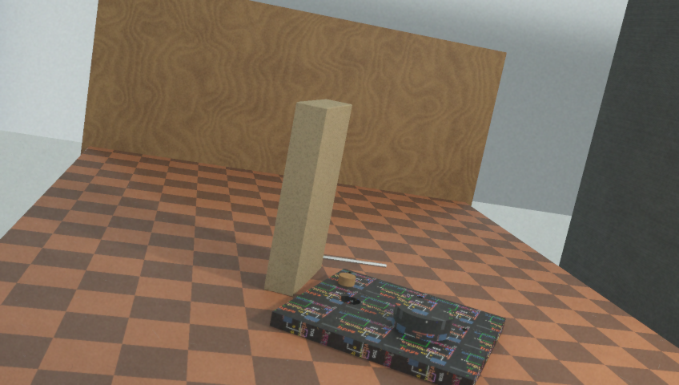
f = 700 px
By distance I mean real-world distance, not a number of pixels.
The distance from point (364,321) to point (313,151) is 14.5 cm.
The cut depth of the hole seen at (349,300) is 0.5 cm.
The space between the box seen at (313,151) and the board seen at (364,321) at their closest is 1.4 cm.
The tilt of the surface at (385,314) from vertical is 90°.
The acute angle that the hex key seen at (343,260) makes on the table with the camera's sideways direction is 8°.
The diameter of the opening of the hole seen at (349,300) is 1.9 cm.
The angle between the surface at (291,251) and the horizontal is 90°.
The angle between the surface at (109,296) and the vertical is 90°.
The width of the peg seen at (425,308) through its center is 4.7 cm.
